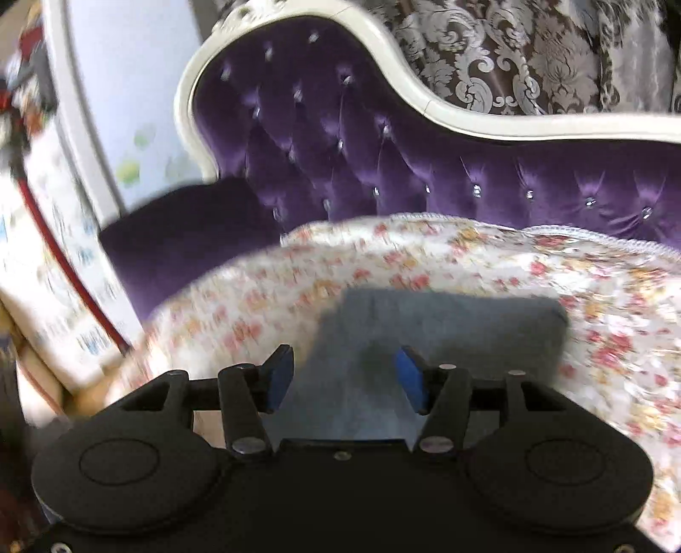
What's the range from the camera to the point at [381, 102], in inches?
About 18.8 inches.

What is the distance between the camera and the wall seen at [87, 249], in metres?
Roughly 0.798 metres.

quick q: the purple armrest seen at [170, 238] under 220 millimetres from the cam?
nope

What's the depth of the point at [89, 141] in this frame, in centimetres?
It's roughly 49.0 centimetres from the lens.

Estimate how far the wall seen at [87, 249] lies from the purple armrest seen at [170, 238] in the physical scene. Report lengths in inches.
Best guess: 24.8 inches.

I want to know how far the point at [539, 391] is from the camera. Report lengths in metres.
Close to 0.073 metres.

